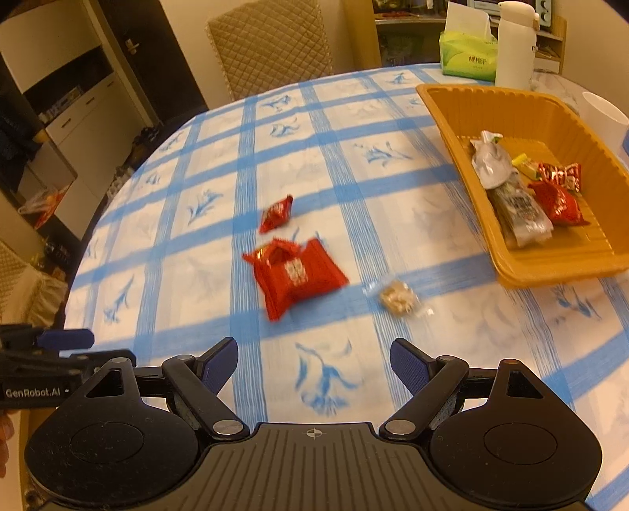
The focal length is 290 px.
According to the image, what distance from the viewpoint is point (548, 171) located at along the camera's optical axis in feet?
0.747

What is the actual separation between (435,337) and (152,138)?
3002 millimetres

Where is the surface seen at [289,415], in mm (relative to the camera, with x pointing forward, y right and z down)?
(187, -17, 99)

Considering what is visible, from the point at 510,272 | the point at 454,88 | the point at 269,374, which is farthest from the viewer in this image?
the point at 454,88

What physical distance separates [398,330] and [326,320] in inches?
2.15

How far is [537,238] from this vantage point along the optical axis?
20.1 centimetres

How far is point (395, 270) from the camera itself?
0.232 meters

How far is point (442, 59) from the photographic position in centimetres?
40.8

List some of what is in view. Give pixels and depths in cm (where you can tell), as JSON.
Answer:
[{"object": "large red snack packet", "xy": [297, 277], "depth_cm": 21.6}, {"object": "silver-grey wrapper", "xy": [491, 165], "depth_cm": 23.9}, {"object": "green tissue box", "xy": [468, 59], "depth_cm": 38.1}, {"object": "smaller red candy", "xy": [271, 254], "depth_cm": 24.4}, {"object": "long clear bar pack", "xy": [521, 214]}, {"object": "white bottle", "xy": [515, 43]}]

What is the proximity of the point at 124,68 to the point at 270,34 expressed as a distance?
2.287 metres

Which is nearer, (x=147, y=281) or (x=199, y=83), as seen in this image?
(x=147, y=281)

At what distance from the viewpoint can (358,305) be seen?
22.3 cm

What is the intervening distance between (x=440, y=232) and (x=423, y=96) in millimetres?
156

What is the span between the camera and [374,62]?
837 mm

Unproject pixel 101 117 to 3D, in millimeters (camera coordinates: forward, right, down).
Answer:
(1762, -1821, -1320)

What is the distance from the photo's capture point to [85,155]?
1.624 m

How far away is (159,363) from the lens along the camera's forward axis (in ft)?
0.758

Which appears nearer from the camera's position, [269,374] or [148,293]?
[269,374]
